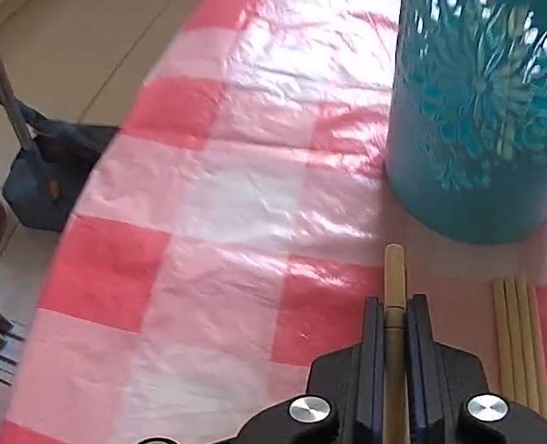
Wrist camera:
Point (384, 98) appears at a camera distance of 314 millimeters.
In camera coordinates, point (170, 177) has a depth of 272 millimeters.
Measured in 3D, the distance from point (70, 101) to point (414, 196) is 949 millimeters.
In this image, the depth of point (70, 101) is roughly 1002 millimeters.
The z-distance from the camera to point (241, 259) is 242 millimeters.
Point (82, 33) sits 1152 millimeters from the camera.
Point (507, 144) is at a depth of 182 millimeters.
